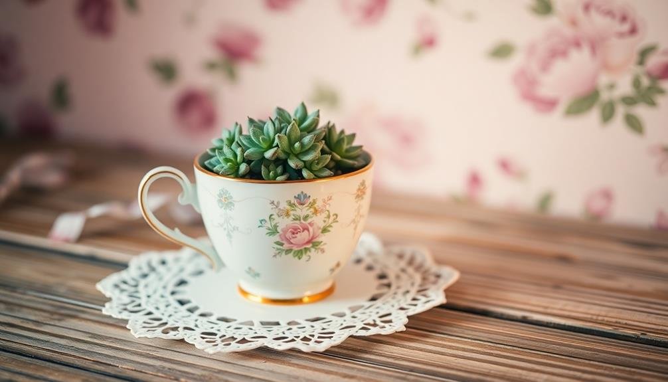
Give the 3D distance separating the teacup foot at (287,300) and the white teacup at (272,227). Just about 5 cm.
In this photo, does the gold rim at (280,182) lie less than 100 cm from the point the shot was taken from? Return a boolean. true
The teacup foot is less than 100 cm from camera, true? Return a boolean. true
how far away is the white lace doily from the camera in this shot I'd say 48 cm.
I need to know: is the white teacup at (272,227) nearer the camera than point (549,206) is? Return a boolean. true
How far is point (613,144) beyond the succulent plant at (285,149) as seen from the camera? Something like 16 cm.
